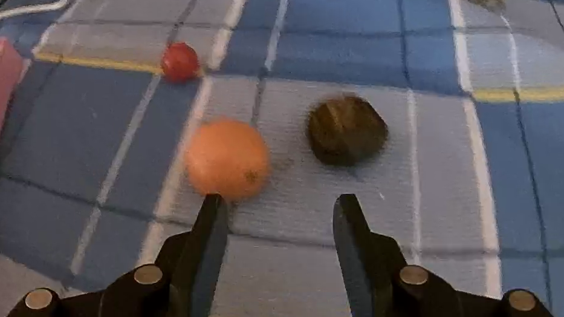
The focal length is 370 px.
Would a 2.6 inches slot accommodate the dark brown round fruit @ x=346, y=129 widthwise? Write 1 for yes and 0 for no.
Answer: 1
What's the straight distance from the dark brown round fruit @ x=346, y=129 over to the blue checked tablecloth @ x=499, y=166? Tell me briefly.
Answer: Around 3.7 inches, point to point.
The dark brown round fruit @ x=346, y=129 or the small red fruit @ x=179, y=61, farther from camera? Tell me briefly.
Answer: the small red fruit
If I'm looking through this camera, how far away is the blue checked tablecloth? Tell me briefly.
Answer: Roughly 7.3 inches from the viewpoint.
